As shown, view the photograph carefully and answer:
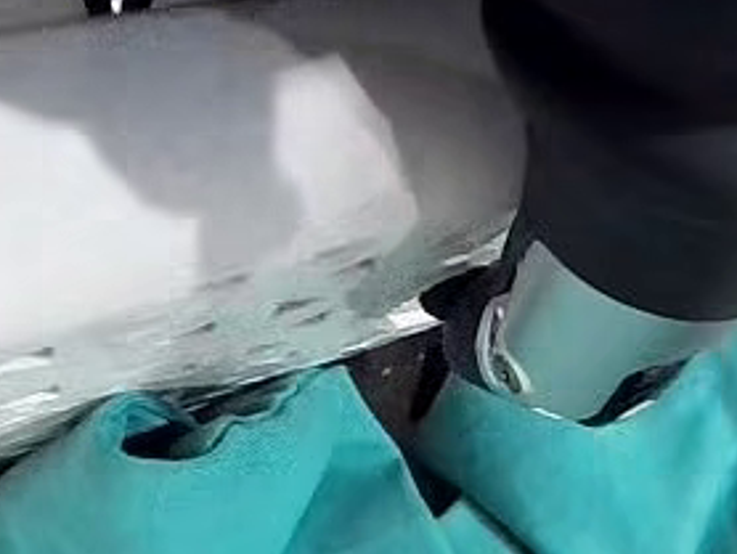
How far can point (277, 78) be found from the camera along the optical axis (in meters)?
0.074

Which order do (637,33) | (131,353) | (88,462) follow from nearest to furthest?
1. (637,33)
2. (131,353)
3. (88,462)

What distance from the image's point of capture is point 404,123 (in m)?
0.077

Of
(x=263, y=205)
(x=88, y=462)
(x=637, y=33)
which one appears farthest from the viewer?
(x=88, y=462)

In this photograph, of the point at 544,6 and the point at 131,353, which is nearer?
the point at 544,6

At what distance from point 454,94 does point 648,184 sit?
0.022m

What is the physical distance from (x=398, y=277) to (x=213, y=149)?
39 mm

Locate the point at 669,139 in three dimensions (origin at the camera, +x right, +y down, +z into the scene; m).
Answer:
(0.024, -0.011, 0.062)

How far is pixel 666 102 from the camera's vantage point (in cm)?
6.0

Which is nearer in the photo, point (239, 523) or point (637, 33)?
point (637, 33)

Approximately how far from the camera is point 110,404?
122 mm

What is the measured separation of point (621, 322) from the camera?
3.28 inches

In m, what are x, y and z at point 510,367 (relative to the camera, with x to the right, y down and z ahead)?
(0.018, 0.011, 0.104)

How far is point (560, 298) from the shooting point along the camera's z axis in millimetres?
86

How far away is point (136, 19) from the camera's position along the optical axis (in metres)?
0.075

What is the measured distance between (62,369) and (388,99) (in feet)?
0.162

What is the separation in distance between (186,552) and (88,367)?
0.048 m

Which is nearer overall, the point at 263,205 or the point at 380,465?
the point at 263,205

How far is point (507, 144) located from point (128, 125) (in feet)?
0.121

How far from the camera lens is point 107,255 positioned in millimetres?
77

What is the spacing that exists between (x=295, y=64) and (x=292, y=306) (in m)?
0.037

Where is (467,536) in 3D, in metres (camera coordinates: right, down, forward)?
(0.020, 0.052, 0.165)

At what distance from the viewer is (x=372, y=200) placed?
0.263 ft
